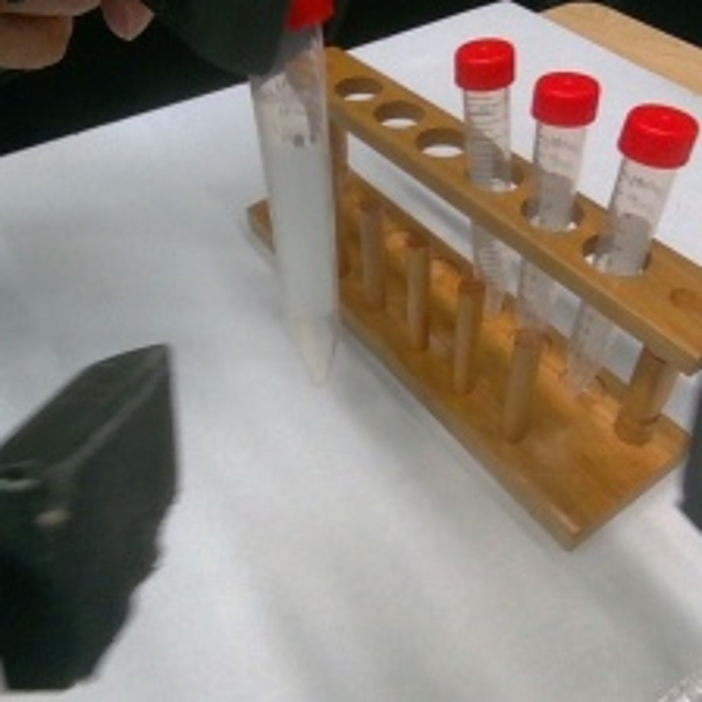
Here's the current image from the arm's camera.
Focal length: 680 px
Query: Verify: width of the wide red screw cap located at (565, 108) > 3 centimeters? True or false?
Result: false
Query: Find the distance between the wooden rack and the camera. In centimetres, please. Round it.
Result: 26
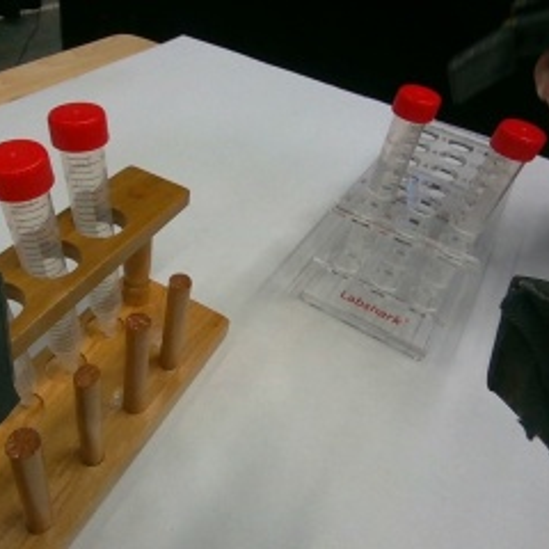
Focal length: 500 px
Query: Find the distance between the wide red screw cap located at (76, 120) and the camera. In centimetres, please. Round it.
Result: 17
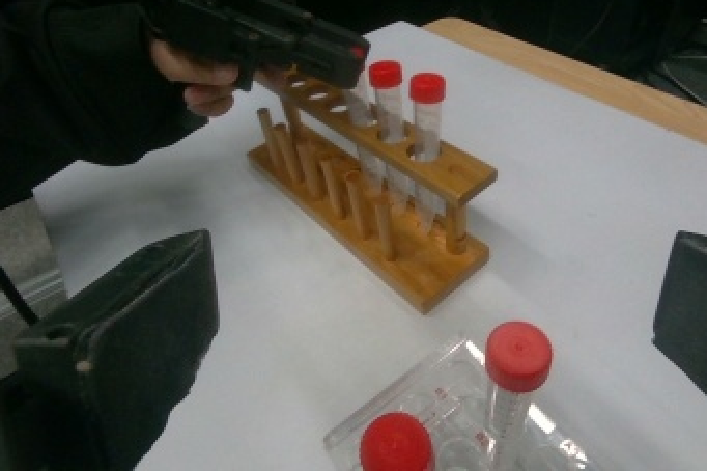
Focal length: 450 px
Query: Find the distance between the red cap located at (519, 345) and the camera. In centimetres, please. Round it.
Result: 14
